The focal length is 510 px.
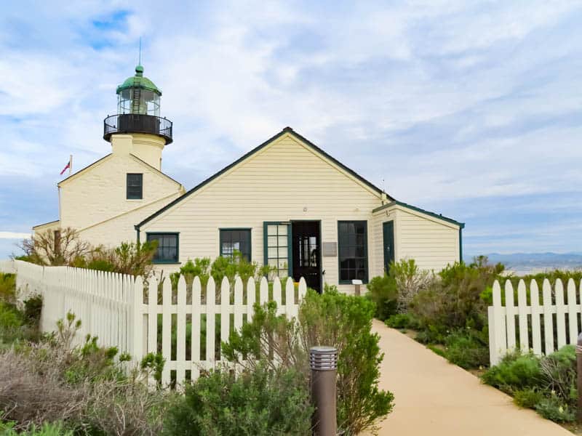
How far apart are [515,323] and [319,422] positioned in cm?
429

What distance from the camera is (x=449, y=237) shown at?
1467 centimetres

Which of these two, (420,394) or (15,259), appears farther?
(15,259)

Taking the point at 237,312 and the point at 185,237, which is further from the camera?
the point at 185,237

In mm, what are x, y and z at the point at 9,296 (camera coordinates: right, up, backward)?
(-7292, -2047, -13156)

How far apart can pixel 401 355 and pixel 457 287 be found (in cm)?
189

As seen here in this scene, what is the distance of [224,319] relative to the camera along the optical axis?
5.70 m

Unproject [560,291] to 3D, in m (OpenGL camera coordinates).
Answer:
(3.57, -0.97, -6.72)

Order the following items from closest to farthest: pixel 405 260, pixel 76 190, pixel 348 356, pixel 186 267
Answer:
pixel 348 356 < pixel 186 267 < pixel 405 260 < pixel 76 190

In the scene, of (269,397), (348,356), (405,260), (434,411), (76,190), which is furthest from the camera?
(76,190)

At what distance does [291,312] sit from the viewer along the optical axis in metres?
5.65

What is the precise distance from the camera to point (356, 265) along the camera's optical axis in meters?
15.7

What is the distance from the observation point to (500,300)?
672 centimetres

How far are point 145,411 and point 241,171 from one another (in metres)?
11.8

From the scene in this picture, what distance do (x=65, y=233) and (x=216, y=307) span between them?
1454cm

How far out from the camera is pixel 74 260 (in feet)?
41.2

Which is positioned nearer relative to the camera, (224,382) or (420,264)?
(224,382)

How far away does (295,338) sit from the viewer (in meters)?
4.16

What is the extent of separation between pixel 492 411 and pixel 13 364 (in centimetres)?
465

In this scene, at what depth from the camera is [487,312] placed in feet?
25.6

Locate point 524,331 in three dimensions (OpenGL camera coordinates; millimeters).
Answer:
(2975, -1453, -6473)

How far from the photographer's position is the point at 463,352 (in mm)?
7305

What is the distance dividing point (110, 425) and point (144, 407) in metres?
0.29
